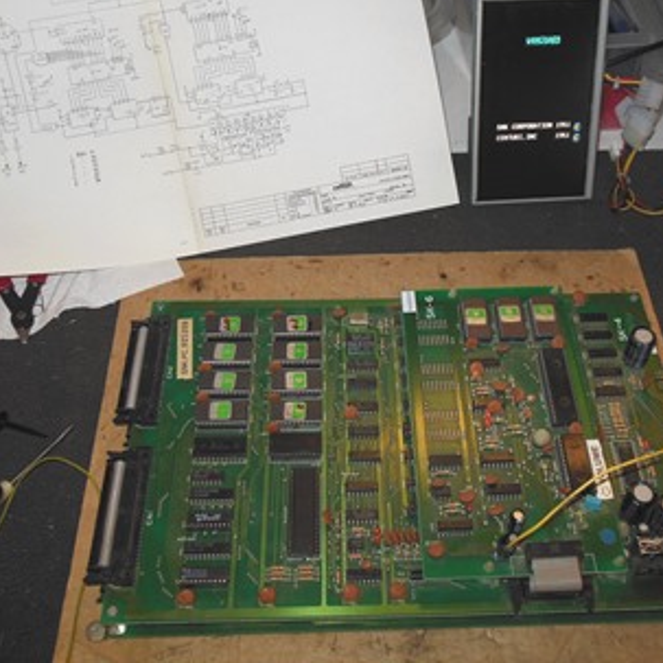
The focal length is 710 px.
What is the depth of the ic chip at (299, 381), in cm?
47.0
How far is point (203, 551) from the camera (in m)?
0.402
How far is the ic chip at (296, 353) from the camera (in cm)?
47.9
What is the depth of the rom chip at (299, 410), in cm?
45.7
